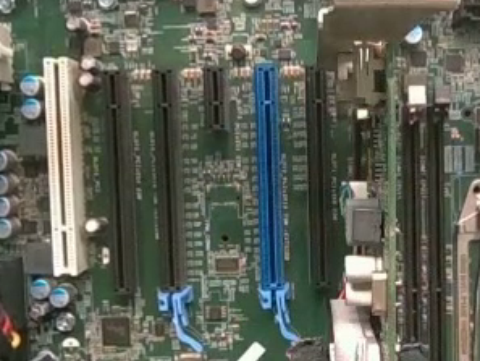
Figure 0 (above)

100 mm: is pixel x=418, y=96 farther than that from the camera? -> yes
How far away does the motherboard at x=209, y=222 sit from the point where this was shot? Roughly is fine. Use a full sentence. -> Measured from the camera, the motherboard at x=209, y=222 is 267 mm away.
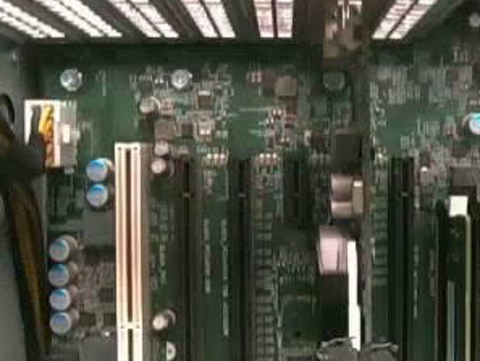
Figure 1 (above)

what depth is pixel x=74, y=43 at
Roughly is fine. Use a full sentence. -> From where the picture was taken, pixel x=74, y=43 is about 246 mm away.
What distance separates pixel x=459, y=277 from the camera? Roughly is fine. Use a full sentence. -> Pixel x=459, y=277 appears at a camera distance of 236 mm.
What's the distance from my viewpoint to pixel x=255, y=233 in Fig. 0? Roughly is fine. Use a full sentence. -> The picture puts pixel x=255, y=233 in Fig. 0 at a depth of 265 mm.
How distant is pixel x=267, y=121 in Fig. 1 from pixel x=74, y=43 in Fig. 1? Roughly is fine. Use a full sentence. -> A straight line from pixel x=74, y=43 in Fig. 1 to pixel x=267, y=121 in Fig. 1 would be 77 mm long.
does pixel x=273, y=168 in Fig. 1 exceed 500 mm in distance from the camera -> no
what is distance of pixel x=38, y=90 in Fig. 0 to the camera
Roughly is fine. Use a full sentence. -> The camera sees pixel x=38, y=90 in Fig. 0 at a depth of 263 mm.
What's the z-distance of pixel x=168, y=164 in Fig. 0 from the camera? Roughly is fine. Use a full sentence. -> Looking through the camera, pixel x=168, y=164 in Fig. 0 is about 265 mm away.
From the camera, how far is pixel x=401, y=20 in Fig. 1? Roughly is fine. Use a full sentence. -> Looking through the camera, pixel x=401, y=20 in Fig. 1 is about 201 mm away.
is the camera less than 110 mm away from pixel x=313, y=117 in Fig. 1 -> no
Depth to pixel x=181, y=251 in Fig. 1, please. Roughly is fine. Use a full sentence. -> The distance between the lens and pixel x=181, y=251 in Fig. 1 is 245 mm.
